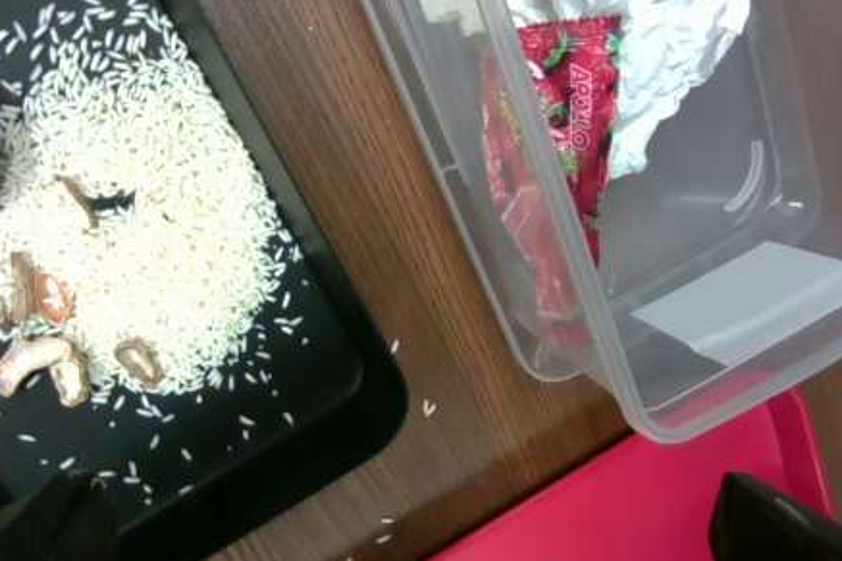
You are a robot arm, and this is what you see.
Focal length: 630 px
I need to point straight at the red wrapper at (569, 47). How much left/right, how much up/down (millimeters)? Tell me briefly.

Slide 63 mm right and 47 mm up.

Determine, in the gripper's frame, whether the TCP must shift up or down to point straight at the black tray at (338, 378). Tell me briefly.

It's down.

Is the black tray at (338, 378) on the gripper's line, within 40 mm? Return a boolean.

False

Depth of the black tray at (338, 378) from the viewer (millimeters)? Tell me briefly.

Depth: 281 mm.

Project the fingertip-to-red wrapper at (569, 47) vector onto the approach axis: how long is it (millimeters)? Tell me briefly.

198 mm in the pointing direction.

